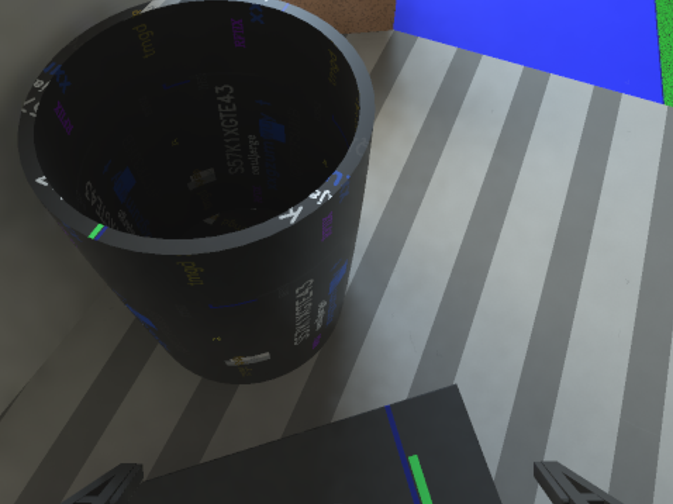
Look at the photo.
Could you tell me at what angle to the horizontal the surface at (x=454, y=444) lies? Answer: 11 deg
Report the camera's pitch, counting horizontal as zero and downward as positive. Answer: 60 deg
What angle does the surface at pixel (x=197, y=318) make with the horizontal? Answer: 87 deg
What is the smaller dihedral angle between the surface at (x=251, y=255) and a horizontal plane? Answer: 89 deg
